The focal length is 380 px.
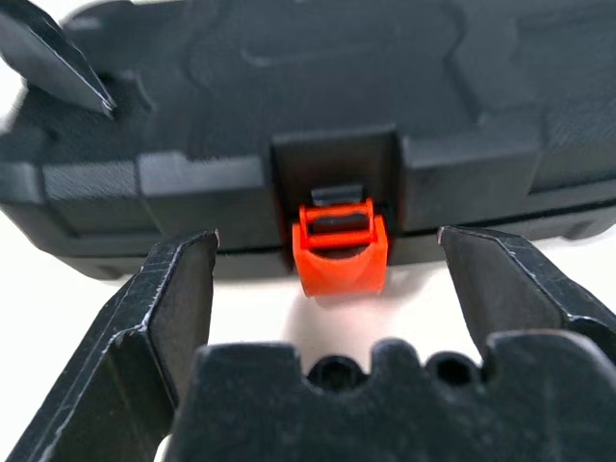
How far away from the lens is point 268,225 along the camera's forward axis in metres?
0.115

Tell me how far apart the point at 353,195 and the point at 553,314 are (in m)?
0.066

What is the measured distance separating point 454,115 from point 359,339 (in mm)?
82

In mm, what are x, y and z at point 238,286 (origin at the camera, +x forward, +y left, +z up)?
(154, 26, -23)

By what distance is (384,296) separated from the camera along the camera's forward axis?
14.6 cm

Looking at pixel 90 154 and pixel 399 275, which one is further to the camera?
pixel 399 275

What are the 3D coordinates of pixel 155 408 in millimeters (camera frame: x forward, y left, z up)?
(62, 24, -30)

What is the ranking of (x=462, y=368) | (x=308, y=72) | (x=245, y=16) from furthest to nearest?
(x=245, y=16) → (x=308, y=72) → (x=462, y=368)

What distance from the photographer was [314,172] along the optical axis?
11.4 centimetres

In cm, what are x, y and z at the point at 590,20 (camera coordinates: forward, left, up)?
(12.6, -9.7, 7.0)

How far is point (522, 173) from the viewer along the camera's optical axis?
4.14 inches

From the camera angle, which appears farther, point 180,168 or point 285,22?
point 285,22

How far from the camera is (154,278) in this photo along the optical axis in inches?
2.71

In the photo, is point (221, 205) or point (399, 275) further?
point (399, 275)

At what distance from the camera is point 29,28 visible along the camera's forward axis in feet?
0.411

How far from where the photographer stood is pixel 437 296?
5.66 inches

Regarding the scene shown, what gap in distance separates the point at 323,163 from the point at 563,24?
3.82 inches

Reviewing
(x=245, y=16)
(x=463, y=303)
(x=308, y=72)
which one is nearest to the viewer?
(x=463, y=303)

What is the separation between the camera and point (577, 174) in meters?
0.111

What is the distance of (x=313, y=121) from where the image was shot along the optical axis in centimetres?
11.0

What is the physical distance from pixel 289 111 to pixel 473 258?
66mm

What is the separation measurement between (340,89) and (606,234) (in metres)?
0.120

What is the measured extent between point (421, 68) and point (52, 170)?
118 mm
